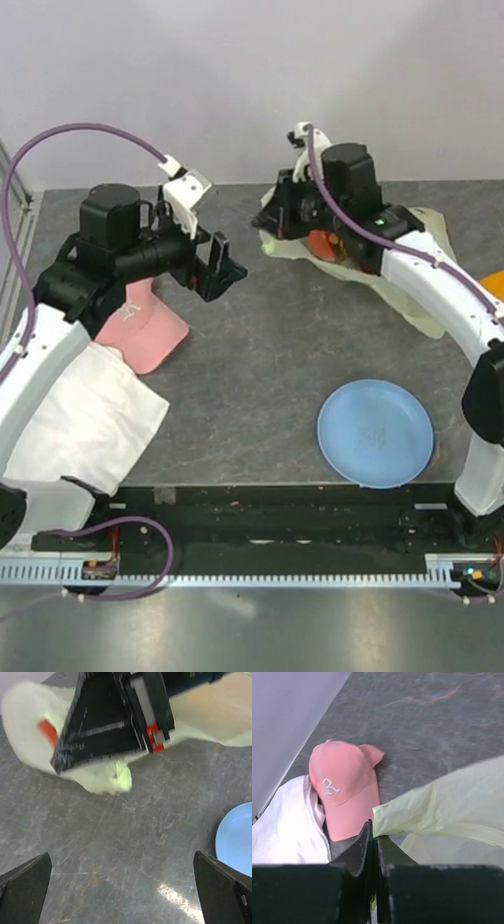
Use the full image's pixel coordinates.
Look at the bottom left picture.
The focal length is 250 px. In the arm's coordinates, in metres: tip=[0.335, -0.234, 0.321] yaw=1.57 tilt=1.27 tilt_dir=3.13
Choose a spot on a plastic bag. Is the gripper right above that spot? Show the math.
Plastic bag: at (108, 779)
Going straight down, the gripper lands at: (120, 906)
Gap right in the image ≈ -0.011 m
Gap up in the image ≈ 0.081 m
Image right, in the arm's axes = (cos(yaw), sin(yaw)) = (cos(1.57), sin(1.57)) = (0.001, 1.000)
Image up, in the arm's axes = (-sin(yaw), cos(yaw)) = (-1.000, 0.001)
Move = gap right * image right + gap up * image up = -0.011 * (0.001, 1.000) + 0.081 * (-1.000, 0.001) = (-0.081, -0.011) m
Target = tip + move = (0.335, -0.234) + (-0.081, -0.011) = (0.254, -0.245) m
Length of the move = sqrt((-0.081)^2 + (-0.011)^2) = 0.082 m
Lined up (within 0.02 m)? 0.082 >= 0.02, so no
